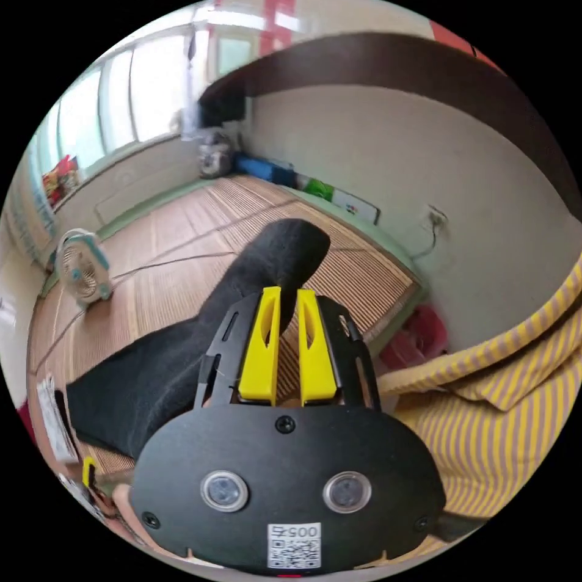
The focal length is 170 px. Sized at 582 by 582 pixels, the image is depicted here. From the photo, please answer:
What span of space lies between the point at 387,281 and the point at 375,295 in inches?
3.96

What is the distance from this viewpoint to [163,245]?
72.1cm

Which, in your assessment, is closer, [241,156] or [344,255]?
[344,255]

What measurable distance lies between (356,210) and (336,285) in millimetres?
641

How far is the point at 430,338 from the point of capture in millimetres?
776

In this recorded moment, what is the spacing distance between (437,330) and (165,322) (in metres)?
1.366

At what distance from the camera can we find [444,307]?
0.778 m

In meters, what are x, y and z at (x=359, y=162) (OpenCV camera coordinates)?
(0.386, -0.732, 0.766)

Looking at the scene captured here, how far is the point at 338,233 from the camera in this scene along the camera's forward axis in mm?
774

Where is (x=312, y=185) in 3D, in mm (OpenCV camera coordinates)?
(153, -759, 1102)

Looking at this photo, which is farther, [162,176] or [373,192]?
[162,176]

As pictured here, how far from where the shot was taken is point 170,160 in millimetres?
1069

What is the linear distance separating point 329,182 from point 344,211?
242 mm

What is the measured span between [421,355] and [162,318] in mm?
1173

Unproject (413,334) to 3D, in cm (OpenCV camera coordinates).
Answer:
(69.0, 24.4, 79.6)

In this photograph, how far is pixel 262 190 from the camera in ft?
3.519

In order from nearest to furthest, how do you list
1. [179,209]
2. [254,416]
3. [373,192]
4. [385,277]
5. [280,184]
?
[254,416] < [385,277] < [373,192] < [179,209] < [280,184]

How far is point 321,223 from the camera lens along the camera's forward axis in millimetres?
819

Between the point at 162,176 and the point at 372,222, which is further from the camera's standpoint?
the point at 162,176

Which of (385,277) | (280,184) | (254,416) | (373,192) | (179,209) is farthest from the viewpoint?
(280,184)

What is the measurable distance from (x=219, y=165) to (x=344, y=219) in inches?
46.84

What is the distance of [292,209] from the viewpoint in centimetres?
90.7

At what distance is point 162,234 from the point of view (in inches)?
31.08
